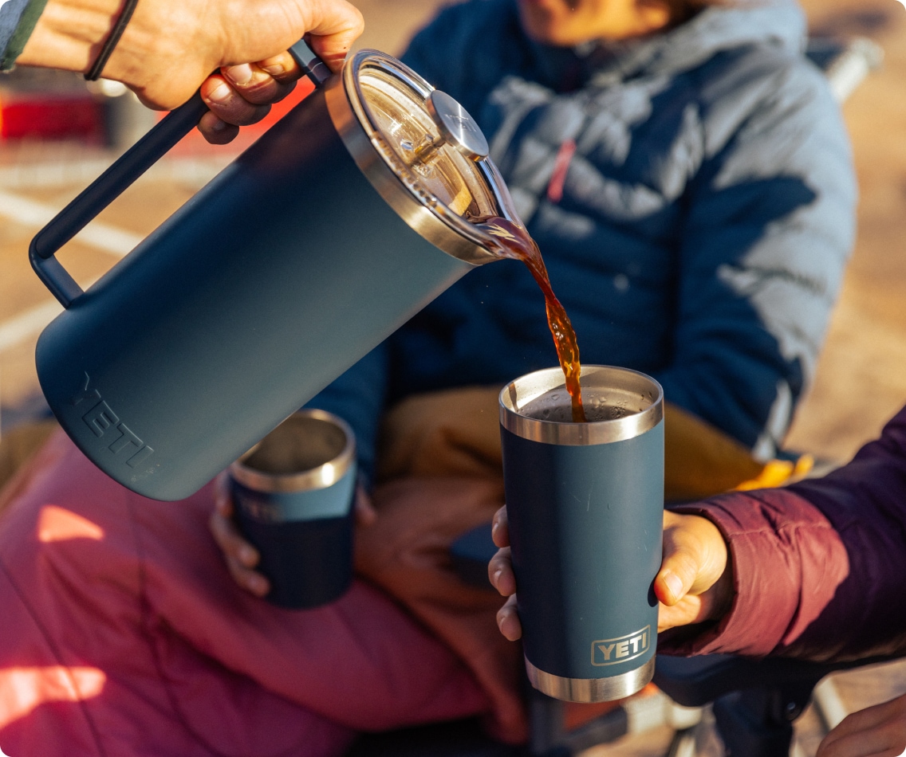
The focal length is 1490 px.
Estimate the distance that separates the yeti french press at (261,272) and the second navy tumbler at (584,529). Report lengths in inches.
Roughly 7.9 in.
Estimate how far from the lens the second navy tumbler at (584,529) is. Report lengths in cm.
It's about 72.9 cm away.
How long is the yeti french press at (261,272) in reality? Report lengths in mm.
Best guess, 254 mm.
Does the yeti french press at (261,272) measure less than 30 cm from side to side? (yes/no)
yes
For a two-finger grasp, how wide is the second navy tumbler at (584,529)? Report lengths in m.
0.075 m or so.
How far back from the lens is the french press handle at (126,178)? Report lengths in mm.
I'd estimate 801 mm.
